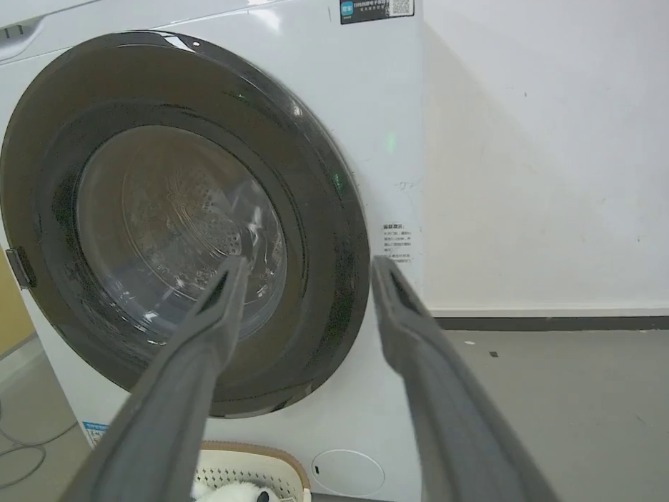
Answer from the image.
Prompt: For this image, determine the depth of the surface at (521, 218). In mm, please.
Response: I'd say 873 millimeters.

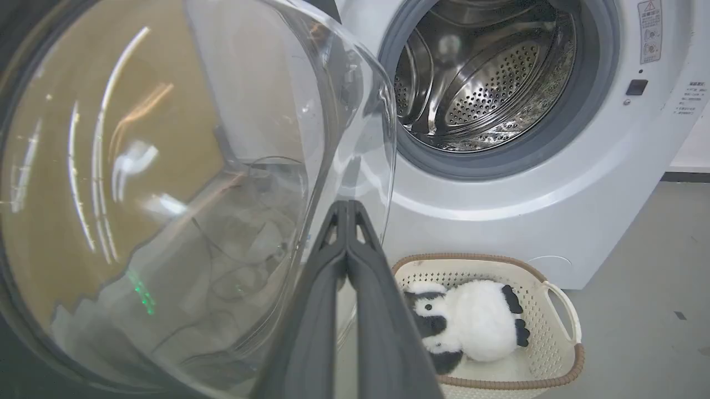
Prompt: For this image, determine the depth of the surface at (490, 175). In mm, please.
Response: I'd say 482 millimeters.

